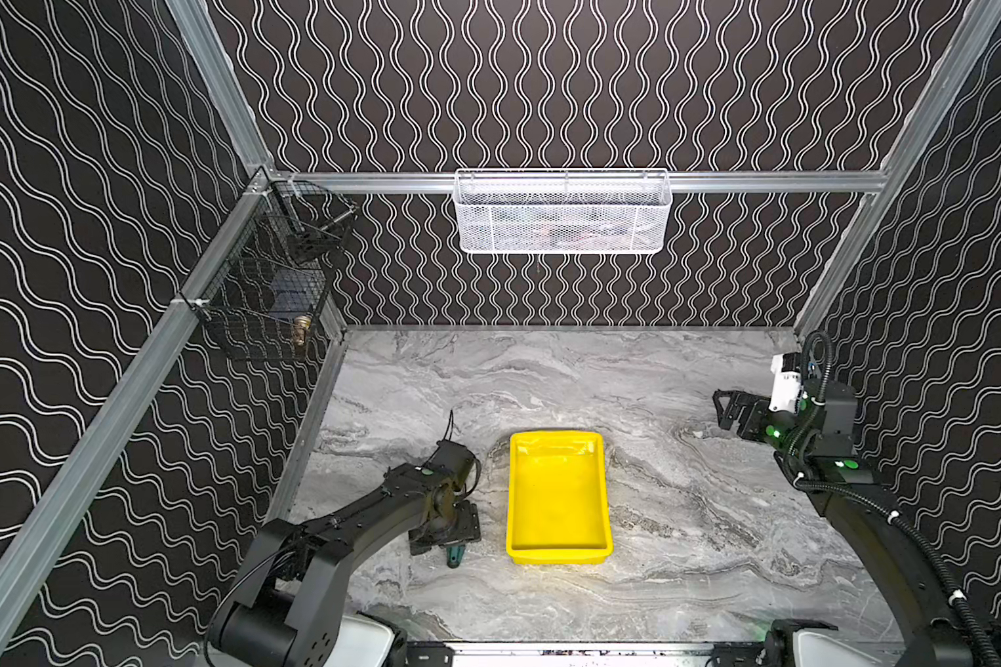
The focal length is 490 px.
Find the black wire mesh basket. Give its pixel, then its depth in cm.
(273, 285), 92.5 cm
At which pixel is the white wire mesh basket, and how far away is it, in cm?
(561, 212), 61.6 cm
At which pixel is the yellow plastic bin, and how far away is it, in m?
(559, 505), 0.927 m
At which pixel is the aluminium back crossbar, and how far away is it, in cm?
(282, 183), 92.8 cm
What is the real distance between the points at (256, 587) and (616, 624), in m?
0.57
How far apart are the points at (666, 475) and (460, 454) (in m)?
0.44
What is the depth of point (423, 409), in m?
1.08
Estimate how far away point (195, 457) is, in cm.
76.6
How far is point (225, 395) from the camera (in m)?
0.85
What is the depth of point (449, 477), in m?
0.73
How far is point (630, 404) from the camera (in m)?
1.09
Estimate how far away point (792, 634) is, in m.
0.66
